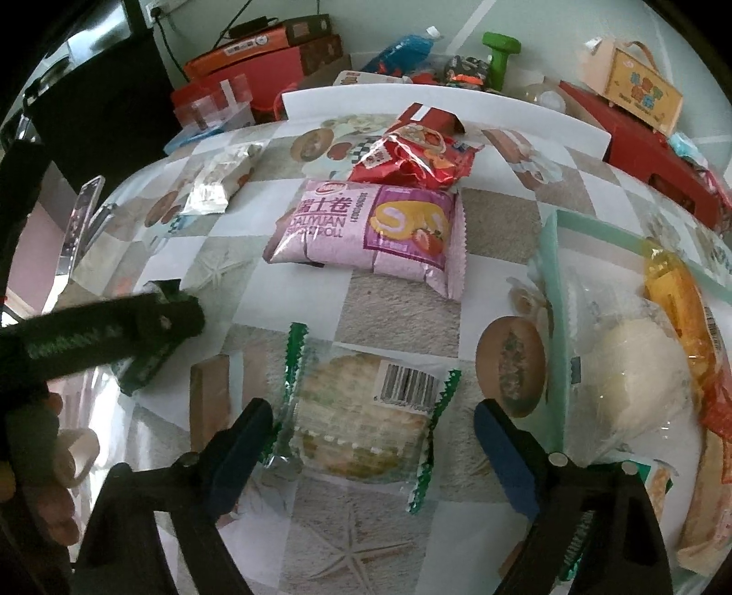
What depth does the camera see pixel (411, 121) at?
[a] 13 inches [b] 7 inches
[b]
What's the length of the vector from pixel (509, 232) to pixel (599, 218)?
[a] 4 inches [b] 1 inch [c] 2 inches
[a]
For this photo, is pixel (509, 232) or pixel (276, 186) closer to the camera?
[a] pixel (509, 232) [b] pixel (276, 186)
[a]
